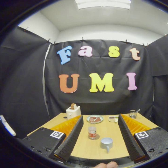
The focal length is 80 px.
How far is the cup near (106, 143) from me, looking through this camera? Depth: 11.8 inches.
What is the distance between the camera and the surface at (124, 66)? Its depth is about 41.3 inches.
How far away does the surface at (135, 69) sit from the point where this was shot? The camera is 39.4 inches from the surface at (135, 69).
How much farther than the surface at (91, 131) is the small white tray near (113, 119) from the camera? Just about 12.6 inches.
Out of the surface at (74, 94) and the white toaster near (73, 112), which one is the farther away? My answer is the surface at (74, 94).
Which is the more faraway one, the surface at (126, 46) or the surface at (159, 59)? Looks like the surface at (126, 46).
